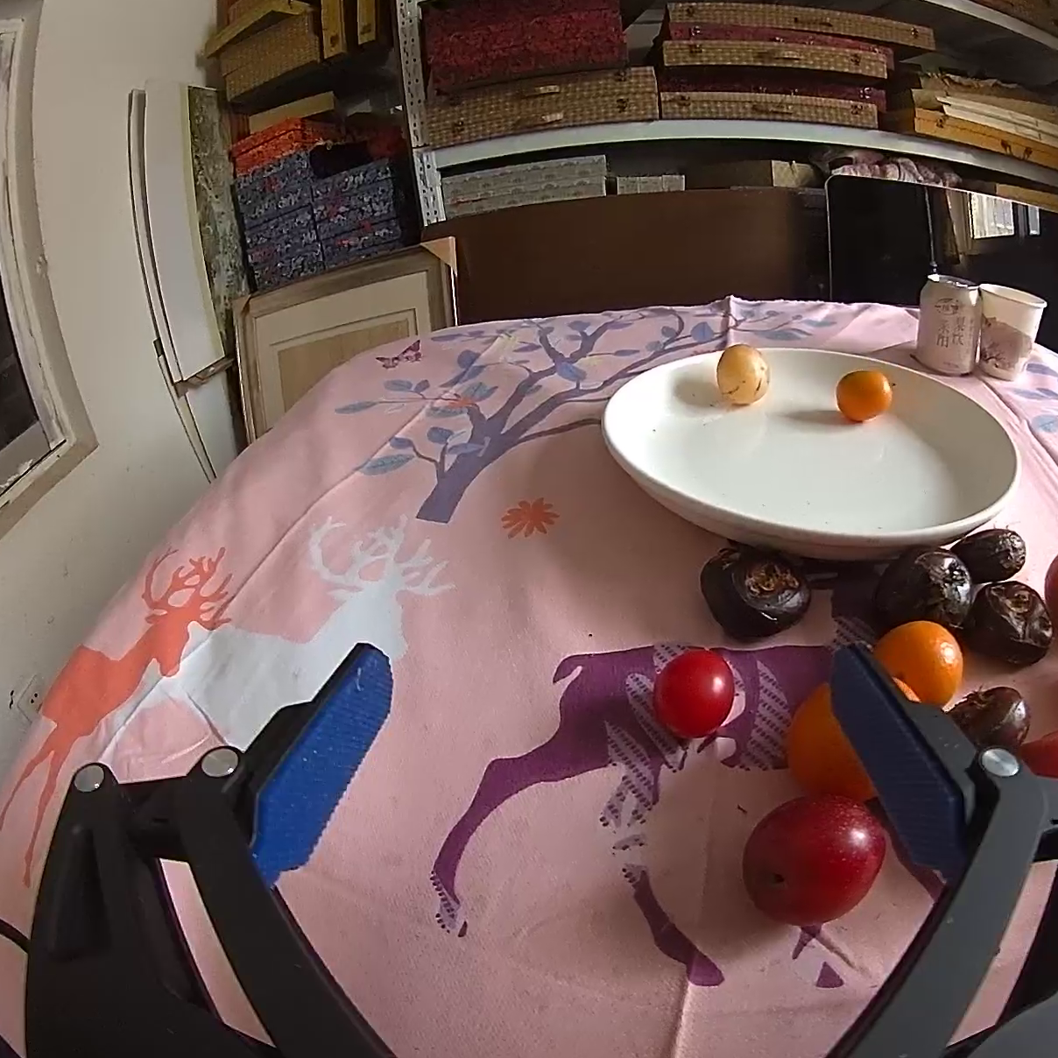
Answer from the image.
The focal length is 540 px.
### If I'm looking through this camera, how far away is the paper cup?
0.391 metres

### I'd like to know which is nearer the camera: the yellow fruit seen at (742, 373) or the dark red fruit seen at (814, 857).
the dark red fruit

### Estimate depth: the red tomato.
0.168 metres

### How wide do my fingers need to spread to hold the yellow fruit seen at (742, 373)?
0.039 metres

